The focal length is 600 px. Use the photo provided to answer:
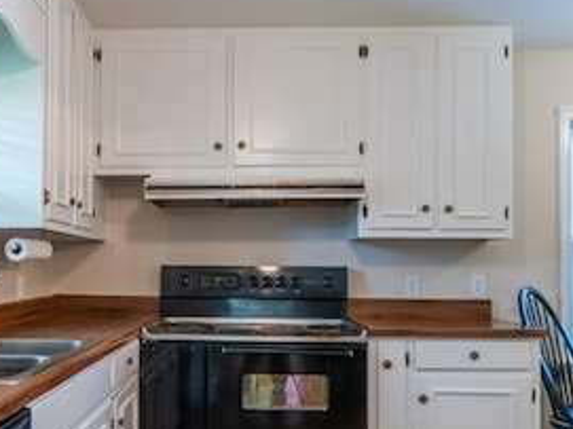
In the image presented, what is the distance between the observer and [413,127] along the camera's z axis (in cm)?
289

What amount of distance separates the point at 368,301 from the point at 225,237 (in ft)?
2.65

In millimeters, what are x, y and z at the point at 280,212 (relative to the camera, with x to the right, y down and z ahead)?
(-46, -3, 3122)

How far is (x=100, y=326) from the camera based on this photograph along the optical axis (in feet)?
7.85

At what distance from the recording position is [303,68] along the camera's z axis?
2894 mm

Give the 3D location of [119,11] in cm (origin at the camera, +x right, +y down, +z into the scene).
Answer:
(-75, -90, 268)

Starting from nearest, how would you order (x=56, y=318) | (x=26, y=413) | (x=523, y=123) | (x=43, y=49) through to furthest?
(x=26, y=413)
(x=43, y=49)
(x=56, y=318)
(x=523, y=123)

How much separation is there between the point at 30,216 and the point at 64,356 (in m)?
0.73

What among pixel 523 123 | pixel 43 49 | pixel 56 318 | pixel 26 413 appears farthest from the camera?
pixel 523 123

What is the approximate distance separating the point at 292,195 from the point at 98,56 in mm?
1154

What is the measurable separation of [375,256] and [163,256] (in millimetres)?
1095

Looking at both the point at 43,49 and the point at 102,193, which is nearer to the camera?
the point at 43,49

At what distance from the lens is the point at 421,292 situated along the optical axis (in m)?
3.14

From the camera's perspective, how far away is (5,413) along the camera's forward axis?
1.08m

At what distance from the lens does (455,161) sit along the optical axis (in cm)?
289

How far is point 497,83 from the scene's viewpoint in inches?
115

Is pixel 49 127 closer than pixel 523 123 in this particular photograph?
Yes

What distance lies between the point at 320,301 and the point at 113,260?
109cm

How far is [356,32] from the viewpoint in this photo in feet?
9.56

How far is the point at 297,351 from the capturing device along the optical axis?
2437 mm

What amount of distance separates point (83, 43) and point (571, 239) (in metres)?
2.60

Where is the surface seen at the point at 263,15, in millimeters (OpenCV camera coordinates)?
(-118, -886, 2761)
